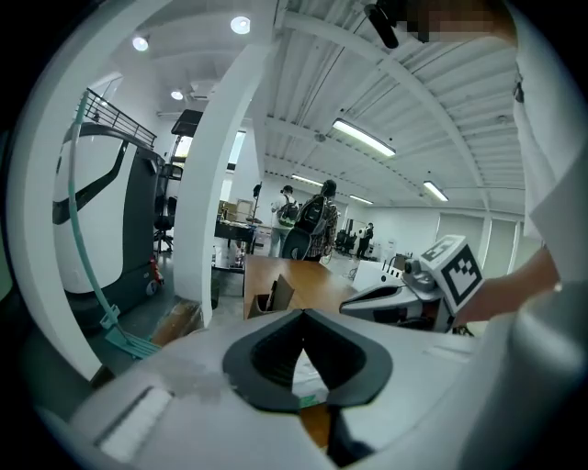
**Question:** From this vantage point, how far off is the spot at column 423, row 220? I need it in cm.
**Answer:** 336.1

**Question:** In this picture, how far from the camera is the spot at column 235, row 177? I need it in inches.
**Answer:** 196.7

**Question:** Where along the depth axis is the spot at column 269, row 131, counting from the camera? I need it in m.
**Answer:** 2.533

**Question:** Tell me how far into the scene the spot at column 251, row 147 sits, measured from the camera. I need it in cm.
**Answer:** 483.9

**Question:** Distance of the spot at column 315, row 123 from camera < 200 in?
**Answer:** Yes.

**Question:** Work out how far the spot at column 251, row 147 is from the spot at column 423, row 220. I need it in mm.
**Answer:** 6638

